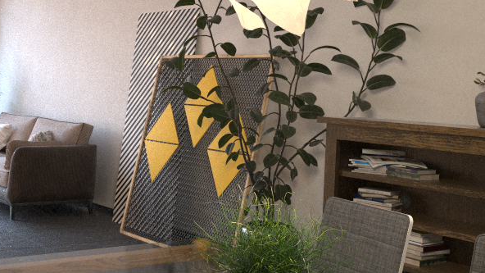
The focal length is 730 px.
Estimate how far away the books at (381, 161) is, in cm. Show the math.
Endpoints: (349, 160), (405, 162)
Actual size ≈ 34.9 cm
Size in the image = √((405 − 349)² + (162 − 160)²) = 56 px
Distance from the camera = focal length × actual size / size in the image = 730 × 34.9 / 56 = 454.9 cm
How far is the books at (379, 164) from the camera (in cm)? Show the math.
Endpoints: (348, 161), (401, 162)
Actual size ≈ 32.7 cm
Size in the image = √((401 − 348)² + (162 − 161)²) = 53 px
Distance from the camera = focal length × actual size / size in the image = 730 × 32.7 / 53 = 450.4 cm
